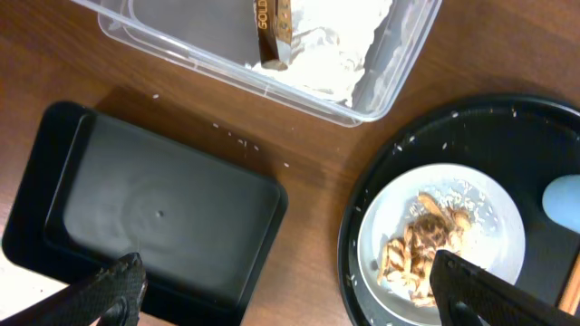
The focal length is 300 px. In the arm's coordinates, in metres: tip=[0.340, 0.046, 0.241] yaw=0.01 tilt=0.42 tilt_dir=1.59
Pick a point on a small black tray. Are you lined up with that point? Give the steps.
Small black tray: at (123, 193)
Spot straight below the gripper: (291, 184)
Error right in the picture ≈ -0.199 m
Error up in the picture ≈ -0.012 m
Picture right, in the arm's axes = (cos(yaw), sin(yaw)) = (cos(0.01), sin(0.01)) = (1.000, 0.010)
Picture up, in the arm's axes = (-sin(yaw), cos(yaw)) = (-0.010, 1.000)
Move = error right × picture right + error up × picture up = -0.199 × (1.000, 0.010) + (-0.012) × (-0.010, 1.000) = (-0.199, -0.014) m
New position = tip + move = (0.340, 0.046) + (-0.199, -0.014) = (0.141, 0.032) m
Distance to move = √((-0.199)² + (-0.014)²) = 0.199 m
Lined up (within 0.02 m)? 0.199 ≥ 0.02, so no
